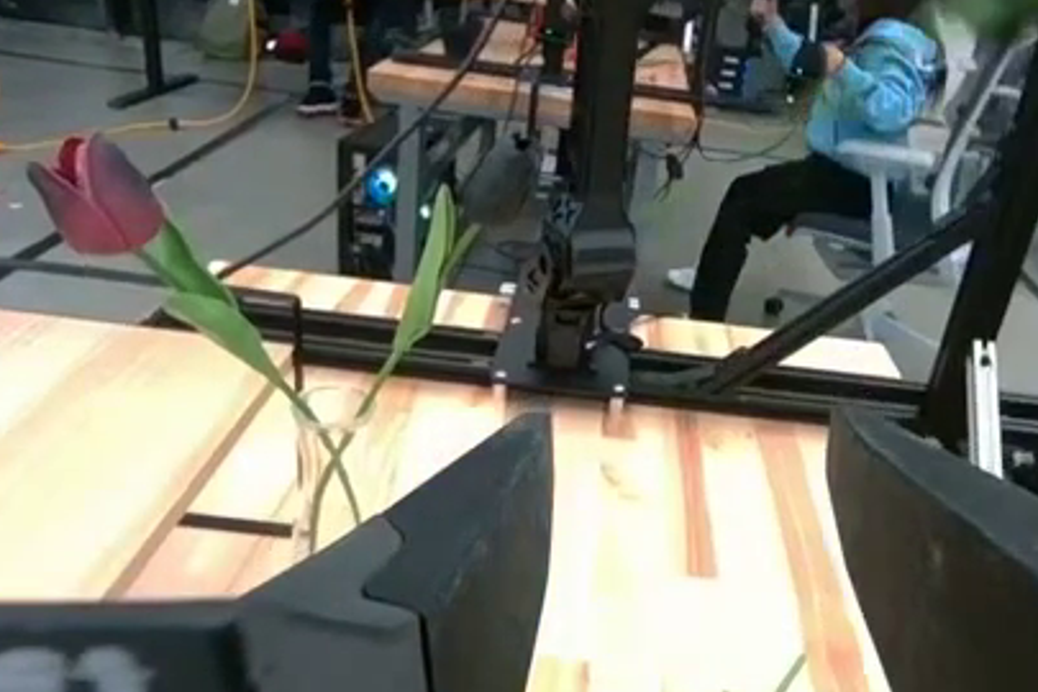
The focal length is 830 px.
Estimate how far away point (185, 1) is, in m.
4.29
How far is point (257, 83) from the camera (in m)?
4.50
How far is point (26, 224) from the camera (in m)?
2.85
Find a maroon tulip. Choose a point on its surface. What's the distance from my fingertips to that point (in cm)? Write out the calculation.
Where the fingertips would meet: pixel (700, 447), depth ≈ 11.0 cm
Maroon tulip: pixel (108, 216), depth ≈ 31.5 cm
Forward = object depth − fingertip depth = 31.5 − 11.0 = 20.5 cm
Right of the fingertips ≈ -20.7 cm
Down from the fingertips ≈ -5.2 cm
Distance = √(forward² + right² + down²) = √(20.5² + (-20.7)² + (-5.2)²) = 29.6 cm
